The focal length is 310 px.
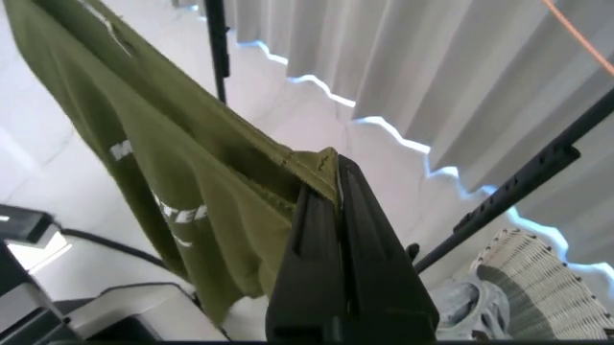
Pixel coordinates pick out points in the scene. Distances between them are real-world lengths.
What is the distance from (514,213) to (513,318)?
23.07 inches

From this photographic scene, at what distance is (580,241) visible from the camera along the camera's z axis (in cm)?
110.7

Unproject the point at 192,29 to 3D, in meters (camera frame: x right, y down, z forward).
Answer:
(-0.622, -0.796, 1.718)

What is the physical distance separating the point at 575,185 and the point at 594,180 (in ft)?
0.17

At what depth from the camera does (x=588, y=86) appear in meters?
0.83

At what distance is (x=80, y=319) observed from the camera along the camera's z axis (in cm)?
64.0

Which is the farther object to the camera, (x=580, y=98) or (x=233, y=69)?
(x=233, y=69)

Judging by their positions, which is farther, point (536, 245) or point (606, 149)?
point (606, 149)

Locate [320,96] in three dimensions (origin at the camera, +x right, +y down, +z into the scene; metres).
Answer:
(0.084, -0.373, 1.529)

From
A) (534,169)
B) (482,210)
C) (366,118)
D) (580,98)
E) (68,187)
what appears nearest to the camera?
(534,169)

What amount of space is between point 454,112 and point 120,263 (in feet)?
4.18

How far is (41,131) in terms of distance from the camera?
46.26 inches

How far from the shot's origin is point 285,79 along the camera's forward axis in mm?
1573

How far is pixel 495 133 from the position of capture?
42.93 inches

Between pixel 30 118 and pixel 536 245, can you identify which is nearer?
pixel 536 245

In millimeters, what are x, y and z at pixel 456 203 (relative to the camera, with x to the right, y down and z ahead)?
(622, 130, 1258)

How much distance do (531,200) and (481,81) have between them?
50.4 centimetres

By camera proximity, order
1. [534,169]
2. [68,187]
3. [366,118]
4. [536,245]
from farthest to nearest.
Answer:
[366,118], [68,187], [536,245], [534,169]

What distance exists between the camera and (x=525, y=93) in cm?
95.3

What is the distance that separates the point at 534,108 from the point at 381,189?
0.57m

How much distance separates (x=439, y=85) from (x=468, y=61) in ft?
0.44

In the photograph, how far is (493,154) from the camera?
1121 millimetres

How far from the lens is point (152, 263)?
0.96 meters
